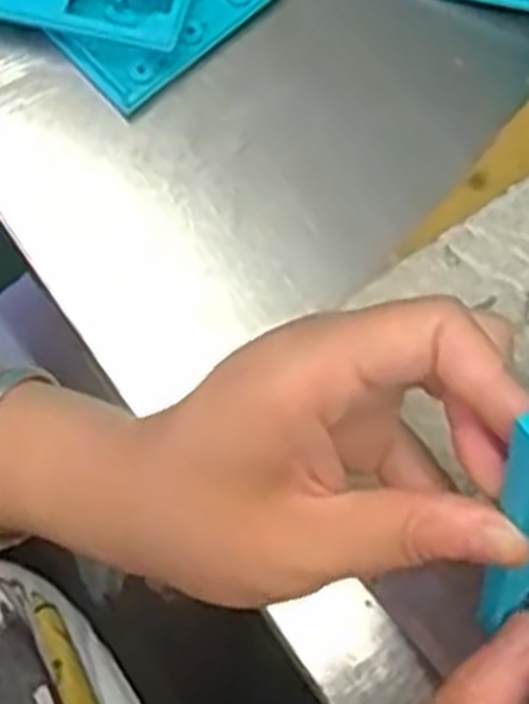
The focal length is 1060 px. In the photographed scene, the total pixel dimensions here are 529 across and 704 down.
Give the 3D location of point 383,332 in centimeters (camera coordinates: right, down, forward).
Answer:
(2.9, -0.6, 26.9)

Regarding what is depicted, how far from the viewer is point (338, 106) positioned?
476 millimetres

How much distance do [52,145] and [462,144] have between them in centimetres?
18.3

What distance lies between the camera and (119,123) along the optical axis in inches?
18.33

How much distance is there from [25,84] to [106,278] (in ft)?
0.32

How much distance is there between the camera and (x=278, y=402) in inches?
10.66

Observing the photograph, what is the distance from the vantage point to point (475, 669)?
30.6 cm

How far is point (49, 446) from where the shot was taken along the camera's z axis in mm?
313

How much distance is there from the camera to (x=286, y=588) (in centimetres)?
28.5

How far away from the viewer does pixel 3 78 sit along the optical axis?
465 mm

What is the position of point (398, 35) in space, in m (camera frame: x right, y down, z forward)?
(0.062, -0.147, 0.483)

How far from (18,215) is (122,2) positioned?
0.355 feet

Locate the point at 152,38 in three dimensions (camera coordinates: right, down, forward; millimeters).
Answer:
(-49, -139, 454)

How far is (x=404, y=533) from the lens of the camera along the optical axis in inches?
10.99

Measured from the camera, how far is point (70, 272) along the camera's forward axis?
45.6 centimetres
